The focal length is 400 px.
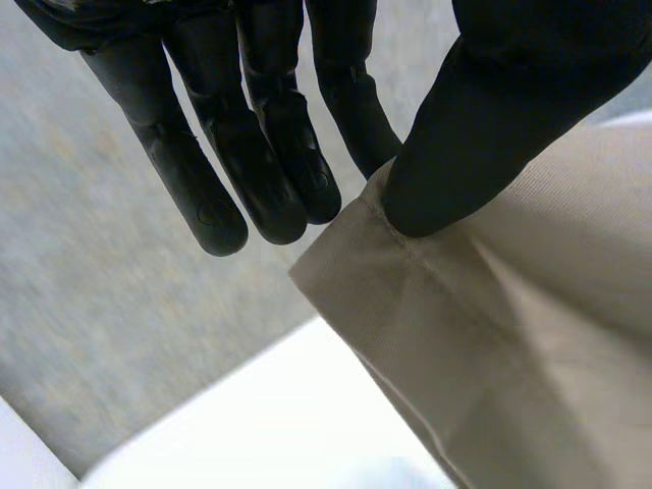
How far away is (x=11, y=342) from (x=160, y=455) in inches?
10.82

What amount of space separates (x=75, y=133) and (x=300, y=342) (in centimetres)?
46.1

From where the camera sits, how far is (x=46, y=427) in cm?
60.7

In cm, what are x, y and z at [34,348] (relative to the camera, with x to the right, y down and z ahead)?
(-43.6, 15.1, 59.0)

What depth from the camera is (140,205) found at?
60.9 centimetres

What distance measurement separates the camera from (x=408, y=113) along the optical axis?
71.9 cm

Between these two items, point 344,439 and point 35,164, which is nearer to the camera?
point 344,439

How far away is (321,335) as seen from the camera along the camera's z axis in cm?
64.7

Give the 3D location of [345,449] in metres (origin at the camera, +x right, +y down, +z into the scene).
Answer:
(0.020, 0.218, 0.429)

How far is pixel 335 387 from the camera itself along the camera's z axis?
51.8cm

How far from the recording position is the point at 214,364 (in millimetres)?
672

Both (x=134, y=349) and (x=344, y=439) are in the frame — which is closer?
(x=344, y=439)

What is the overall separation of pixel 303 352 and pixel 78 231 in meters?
0.383

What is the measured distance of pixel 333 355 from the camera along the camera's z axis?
583 millimetres

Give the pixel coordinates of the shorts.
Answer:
(510, 336)

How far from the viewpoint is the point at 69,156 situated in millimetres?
573

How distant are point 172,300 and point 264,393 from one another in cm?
21.1
